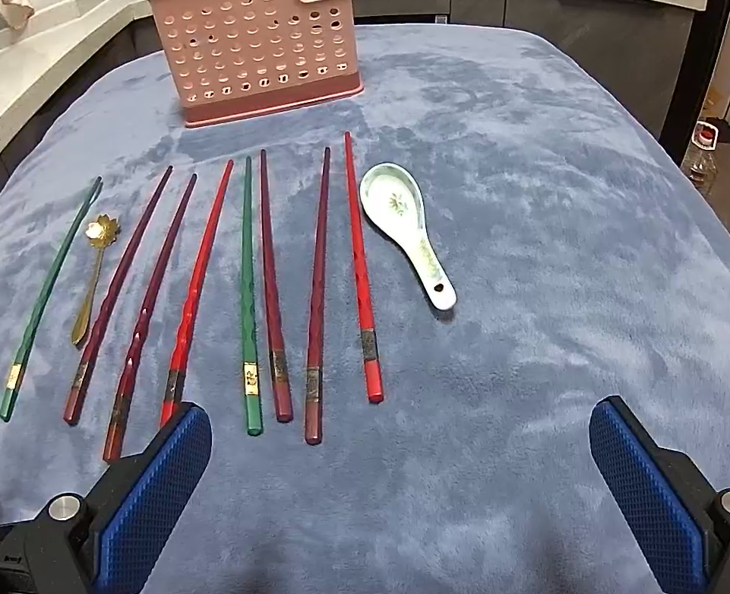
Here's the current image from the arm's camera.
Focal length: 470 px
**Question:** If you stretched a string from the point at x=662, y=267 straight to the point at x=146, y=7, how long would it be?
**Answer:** 102.2 centimetres

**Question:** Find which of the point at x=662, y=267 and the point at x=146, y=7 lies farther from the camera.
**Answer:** the point at x=146, y=7

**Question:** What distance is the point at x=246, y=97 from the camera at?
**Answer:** 42.1 centimetres

